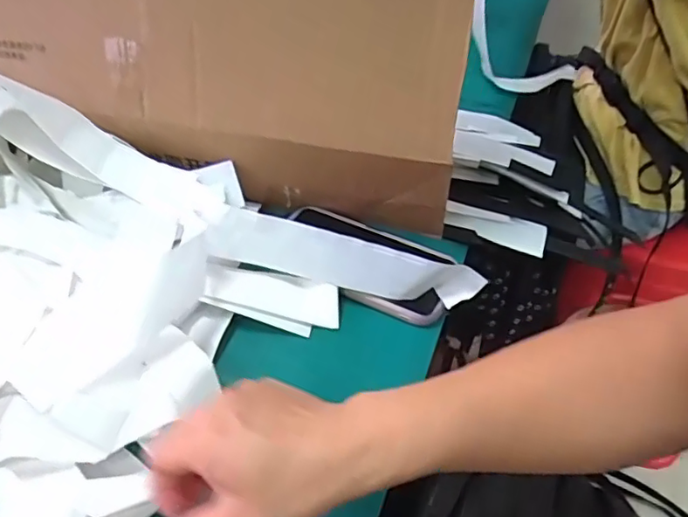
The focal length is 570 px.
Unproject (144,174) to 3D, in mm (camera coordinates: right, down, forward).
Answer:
(-185, -78, 528)

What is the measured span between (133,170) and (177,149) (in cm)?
4.9

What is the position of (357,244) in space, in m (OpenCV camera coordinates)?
(0.011, -0.011, 0.468)

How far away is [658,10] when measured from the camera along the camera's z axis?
0.68m

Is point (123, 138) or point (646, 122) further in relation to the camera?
point (646, 122)

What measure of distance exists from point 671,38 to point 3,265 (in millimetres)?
758

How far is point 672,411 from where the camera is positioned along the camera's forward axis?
0.30 meters

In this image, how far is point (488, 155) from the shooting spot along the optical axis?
2.161 feet

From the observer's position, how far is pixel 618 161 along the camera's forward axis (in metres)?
0.82

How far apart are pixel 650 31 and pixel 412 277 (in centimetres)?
52.7

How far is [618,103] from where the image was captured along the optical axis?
32.09 inches

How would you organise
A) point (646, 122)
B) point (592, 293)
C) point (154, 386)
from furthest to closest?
point (592, 293) > point (646, 122) > point (154, 386)

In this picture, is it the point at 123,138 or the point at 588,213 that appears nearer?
the point at 123,138

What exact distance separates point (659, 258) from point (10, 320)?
88.5 centimetres

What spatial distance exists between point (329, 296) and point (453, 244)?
0.15m

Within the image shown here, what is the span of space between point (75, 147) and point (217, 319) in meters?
0.21

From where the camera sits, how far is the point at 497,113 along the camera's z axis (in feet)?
2.49

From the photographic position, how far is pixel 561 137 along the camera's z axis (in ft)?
2.73

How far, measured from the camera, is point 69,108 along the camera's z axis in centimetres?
52.6

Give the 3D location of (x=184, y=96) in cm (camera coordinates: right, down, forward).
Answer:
(-14.0, -14.2, 50.1)

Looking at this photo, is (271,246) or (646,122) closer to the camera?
(271,246)

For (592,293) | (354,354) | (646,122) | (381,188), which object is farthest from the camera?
(592,293)

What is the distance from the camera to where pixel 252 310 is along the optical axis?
0.47 meters
